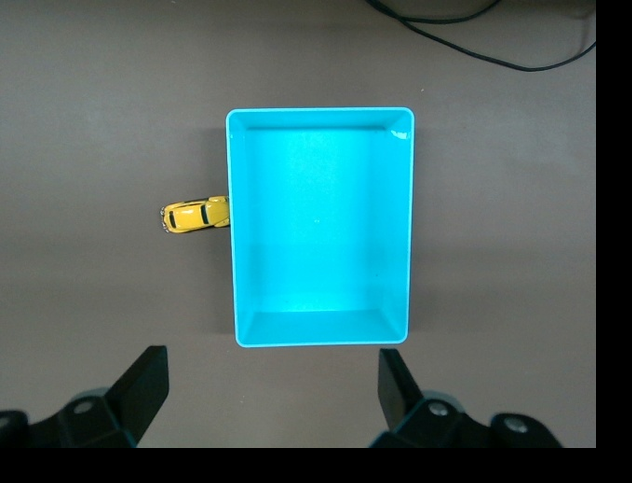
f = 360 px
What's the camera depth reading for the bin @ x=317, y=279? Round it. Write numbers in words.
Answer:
Twenty-three inches.
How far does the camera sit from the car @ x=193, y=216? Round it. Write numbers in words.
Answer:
Twenty-one inches.
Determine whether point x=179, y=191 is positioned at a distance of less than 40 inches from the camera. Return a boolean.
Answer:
True
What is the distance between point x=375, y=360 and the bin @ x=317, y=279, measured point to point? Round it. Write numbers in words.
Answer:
Seven inches.
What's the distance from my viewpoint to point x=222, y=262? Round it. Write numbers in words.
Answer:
Twenty-three inches.
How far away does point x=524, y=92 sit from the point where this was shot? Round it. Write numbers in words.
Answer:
Twenty-one inches.
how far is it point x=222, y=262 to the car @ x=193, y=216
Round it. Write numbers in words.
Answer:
Four inches.
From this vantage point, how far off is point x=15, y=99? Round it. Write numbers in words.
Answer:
Twenty-one inches.
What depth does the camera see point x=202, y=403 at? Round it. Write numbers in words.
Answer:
Twenty-four inches.
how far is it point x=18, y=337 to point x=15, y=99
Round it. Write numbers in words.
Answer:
Fifteen inches.
